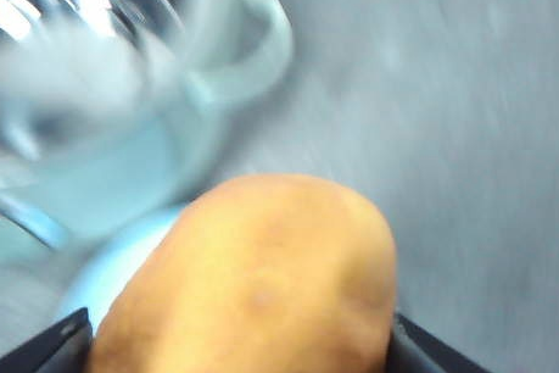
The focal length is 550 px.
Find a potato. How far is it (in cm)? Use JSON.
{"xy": [239, 349], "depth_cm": 9.3}
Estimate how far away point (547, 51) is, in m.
0.406
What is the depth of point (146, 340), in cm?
9.8
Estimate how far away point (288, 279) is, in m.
0.100
